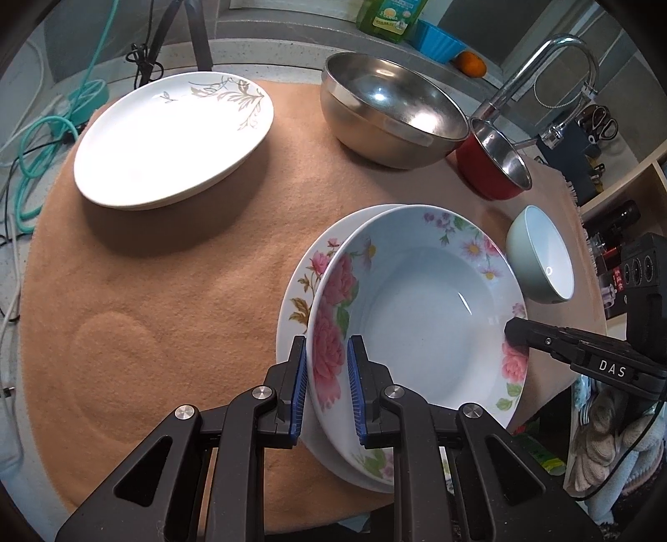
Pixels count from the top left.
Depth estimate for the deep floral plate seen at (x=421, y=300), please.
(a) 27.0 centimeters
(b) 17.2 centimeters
(b) 17.2 centimeters
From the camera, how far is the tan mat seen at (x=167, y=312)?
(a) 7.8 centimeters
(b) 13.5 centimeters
(b) 13.5 centimeters
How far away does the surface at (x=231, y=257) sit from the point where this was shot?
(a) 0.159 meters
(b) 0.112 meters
(a) 0.159 meters
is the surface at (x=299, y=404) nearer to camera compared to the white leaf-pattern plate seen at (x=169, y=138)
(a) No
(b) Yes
(b) Yes
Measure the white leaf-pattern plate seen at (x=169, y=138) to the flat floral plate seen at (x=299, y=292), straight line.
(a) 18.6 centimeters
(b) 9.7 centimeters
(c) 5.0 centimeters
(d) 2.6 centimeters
(a) 18.6 centimeters
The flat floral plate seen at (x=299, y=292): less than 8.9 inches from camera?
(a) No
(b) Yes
(b) Yes
